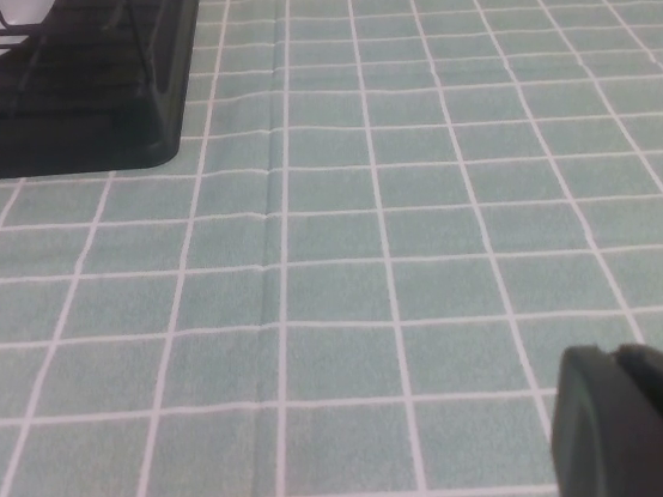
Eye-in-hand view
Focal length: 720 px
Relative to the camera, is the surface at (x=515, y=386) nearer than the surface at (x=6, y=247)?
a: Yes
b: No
a
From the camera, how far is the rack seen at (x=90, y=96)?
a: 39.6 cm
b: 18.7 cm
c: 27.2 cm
a
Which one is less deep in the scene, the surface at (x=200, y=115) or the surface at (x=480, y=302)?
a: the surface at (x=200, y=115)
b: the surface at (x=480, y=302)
b
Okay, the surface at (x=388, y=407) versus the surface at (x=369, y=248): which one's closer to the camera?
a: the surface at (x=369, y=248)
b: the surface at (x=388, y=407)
b
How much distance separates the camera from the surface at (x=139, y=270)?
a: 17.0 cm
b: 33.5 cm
b
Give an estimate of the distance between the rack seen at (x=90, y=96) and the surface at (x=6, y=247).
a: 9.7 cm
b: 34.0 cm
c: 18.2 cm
a
